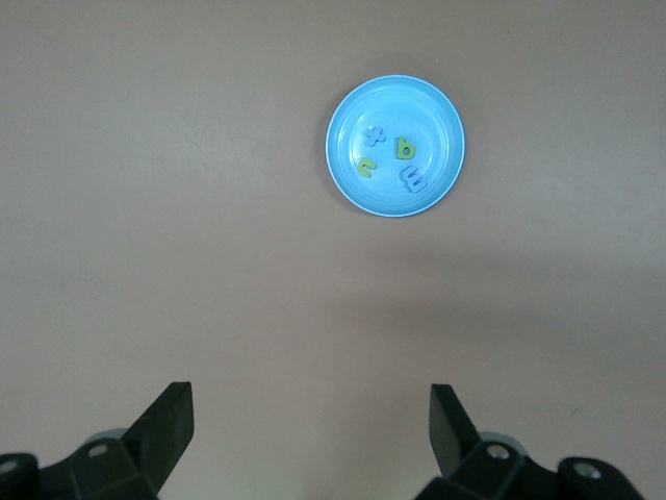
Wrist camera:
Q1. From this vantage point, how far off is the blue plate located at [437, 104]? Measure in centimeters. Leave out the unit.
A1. 57.7

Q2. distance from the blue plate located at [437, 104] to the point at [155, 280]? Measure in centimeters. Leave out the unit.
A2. 50.4

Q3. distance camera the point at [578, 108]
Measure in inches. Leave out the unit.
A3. 23.4

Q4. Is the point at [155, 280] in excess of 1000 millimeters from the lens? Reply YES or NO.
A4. NO.

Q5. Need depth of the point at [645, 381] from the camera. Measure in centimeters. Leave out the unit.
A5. 65.4

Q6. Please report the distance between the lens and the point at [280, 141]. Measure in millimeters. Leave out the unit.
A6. 602

